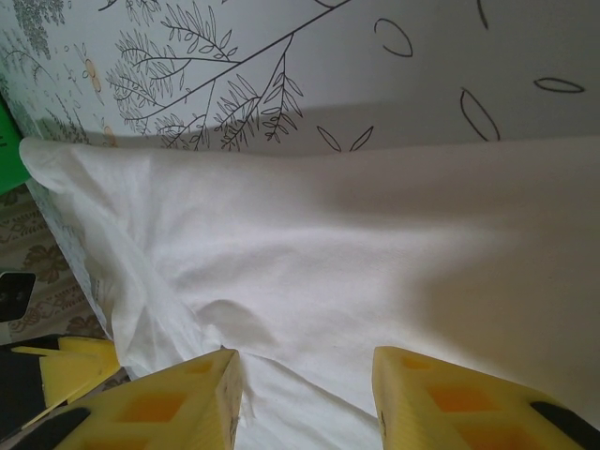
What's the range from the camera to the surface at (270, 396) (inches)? I'd estimate 7.8 inches.
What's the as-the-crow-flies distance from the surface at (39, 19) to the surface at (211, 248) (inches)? roughly 7.1 inches
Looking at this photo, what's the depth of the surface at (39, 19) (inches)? Somewhere near 8.3 inches.
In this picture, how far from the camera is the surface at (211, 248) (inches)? I'd say 6.1 inches.
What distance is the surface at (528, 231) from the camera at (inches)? Looks like 2.9 inches.
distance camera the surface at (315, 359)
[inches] Depth: 6.0 inches.
